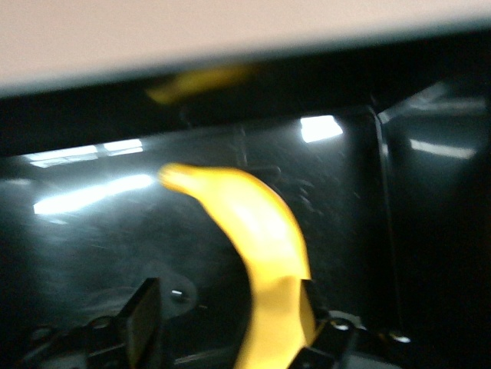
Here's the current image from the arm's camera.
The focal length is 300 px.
Relative to my fingers, the banana at x=261, y=238 is on my right.
Seen from the wrist camera, the banana at x=261, y=238 sits off the gripper axis vertically, at 4 cm up.
Along the camera's viewing axis, the banana at x=261, y=238 is 16 cm out.
